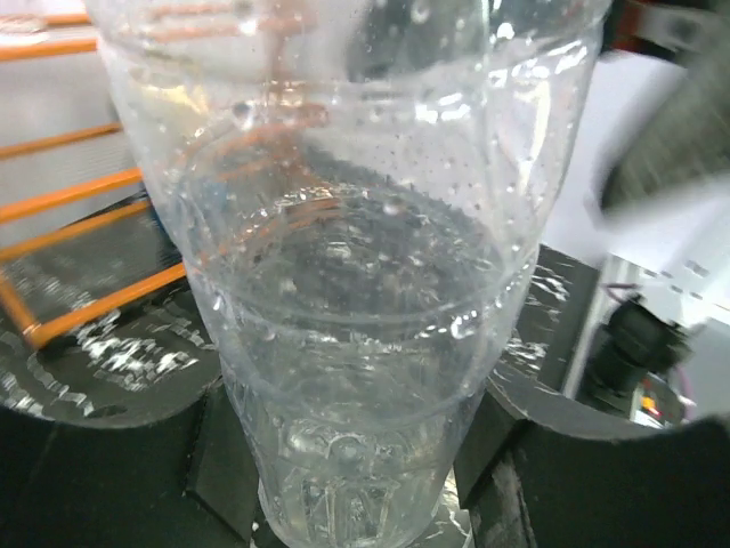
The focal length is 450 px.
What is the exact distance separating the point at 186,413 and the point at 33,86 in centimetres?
67.3

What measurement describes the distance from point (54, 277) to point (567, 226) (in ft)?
2.77

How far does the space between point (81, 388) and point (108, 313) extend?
0.11m

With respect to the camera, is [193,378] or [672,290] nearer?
[193,378]

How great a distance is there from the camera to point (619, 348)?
1.805ft

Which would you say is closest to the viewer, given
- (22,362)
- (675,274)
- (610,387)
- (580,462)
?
(580,462)

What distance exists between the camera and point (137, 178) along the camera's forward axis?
531 mm

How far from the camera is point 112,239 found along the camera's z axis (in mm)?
671

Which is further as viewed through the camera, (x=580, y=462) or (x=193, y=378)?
(x=193, y=378)

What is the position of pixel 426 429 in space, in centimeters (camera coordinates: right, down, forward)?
(1.2, 3.1, 9.1)

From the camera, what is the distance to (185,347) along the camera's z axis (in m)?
0.55

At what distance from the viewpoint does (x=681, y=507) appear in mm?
40

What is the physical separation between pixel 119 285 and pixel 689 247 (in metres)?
0.69

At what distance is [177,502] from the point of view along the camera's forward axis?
0.07 m

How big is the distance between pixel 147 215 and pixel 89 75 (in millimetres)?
213

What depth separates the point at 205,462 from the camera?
0.08m

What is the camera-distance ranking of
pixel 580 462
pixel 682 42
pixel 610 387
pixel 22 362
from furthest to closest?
pixel 610 387
pixel 22 362
pixel 682 42
pixel 580 462

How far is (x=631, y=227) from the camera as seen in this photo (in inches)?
30.81

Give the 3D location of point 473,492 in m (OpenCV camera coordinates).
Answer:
(0.024, 0.047, 0.098)

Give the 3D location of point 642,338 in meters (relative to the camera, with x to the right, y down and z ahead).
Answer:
(0.319, 0.070, 0.509)

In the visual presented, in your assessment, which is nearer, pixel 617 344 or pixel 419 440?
pixel 419 440

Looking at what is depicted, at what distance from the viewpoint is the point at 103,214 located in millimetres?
699
